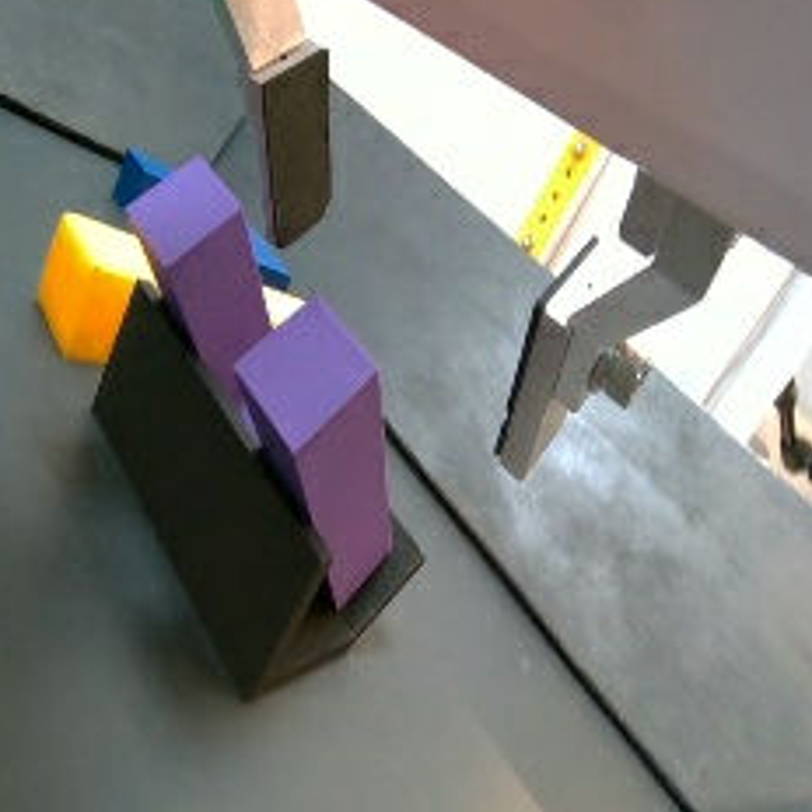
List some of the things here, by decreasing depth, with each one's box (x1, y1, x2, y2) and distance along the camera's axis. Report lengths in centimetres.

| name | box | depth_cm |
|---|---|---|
| yellow block | [518, 133, 602, 262] | 52.5 |
| blue block | [248, 228, 290, 290] | 42.4 |
| blue block | [112, 147, 172, 210] | 39.5 |
| yellow block | [262, 287, 304, 329] | 35.0 |
| yellow block | [38, 214, 154, 364] | 23.2 |
| purple block | [126, 158, 270, 402] | 18.1 |
| black block holder | [94, 284, 424, 700] | 17.8 |
| purple block | [234, 298, 392, 606] | 14.9 |

